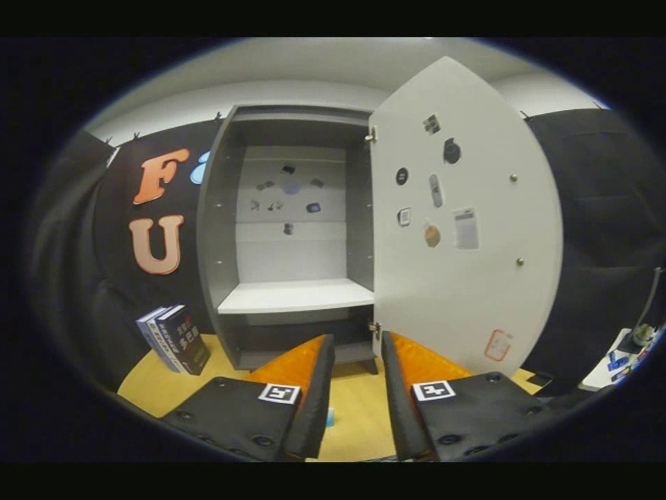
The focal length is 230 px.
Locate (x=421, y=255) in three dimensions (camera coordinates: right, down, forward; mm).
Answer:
(144, 9, 352)

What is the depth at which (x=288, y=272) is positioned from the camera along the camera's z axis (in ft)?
2.525

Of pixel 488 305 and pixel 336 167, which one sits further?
pixel 336 167

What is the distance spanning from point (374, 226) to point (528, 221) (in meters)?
0.374

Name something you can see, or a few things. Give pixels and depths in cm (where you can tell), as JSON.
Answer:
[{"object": "grey cabinet", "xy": [216, 229], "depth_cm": 49.8}, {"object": "wooden table", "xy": [352, 410]}, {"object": "white shelf", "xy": [296, 294], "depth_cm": 59.4}]

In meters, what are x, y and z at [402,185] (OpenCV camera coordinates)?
(0.126, -0.139, 0.395)

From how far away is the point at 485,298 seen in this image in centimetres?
22.2

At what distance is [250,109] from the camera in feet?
1.489

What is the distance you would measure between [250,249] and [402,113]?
2.078 ft

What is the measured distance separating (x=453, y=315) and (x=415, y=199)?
224 mm

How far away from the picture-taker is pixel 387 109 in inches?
16.27

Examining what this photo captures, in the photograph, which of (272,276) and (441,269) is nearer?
(441,269)

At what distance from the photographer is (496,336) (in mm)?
199

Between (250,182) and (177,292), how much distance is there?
24.45 inches

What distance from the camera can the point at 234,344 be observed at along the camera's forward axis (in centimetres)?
51.0

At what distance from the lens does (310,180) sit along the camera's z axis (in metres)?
0.774

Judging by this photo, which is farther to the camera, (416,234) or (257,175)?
(257,175)

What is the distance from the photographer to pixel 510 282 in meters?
0.187
